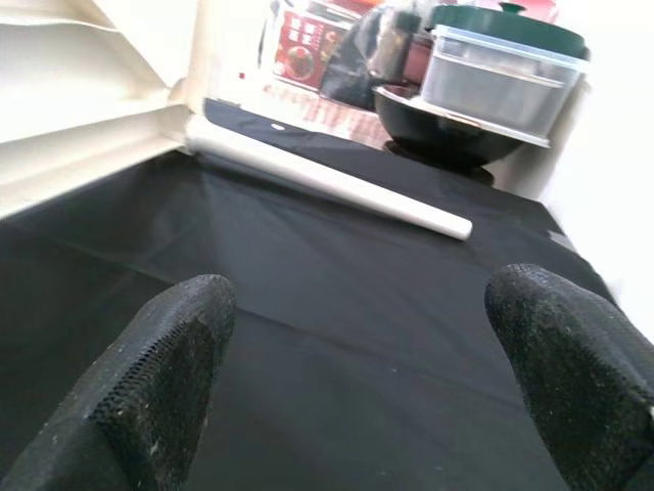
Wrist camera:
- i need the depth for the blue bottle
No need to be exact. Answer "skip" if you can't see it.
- skip
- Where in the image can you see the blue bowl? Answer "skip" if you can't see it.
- skip
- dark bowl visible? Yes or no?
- yes
